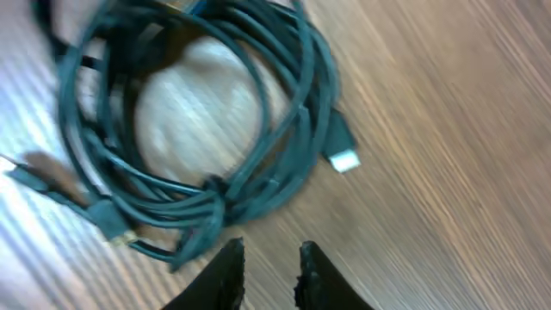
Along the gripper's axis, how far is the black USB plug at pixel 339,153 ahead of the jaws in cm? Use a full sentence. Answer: The fingertips would draw even with the black USB plug at pixel 339,153 after a forward move of 7.7 cm.
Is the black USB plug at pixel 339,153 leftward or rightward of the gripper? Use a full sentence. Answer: In this image, the black USB plug at pixel 339,153 sits on the gripper's right.
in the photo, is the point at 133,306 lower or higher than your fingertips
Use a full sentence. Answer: The point at 133,306 is lower in the photo.
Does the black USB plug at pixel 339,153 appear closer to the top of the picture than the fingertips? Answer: Yes.
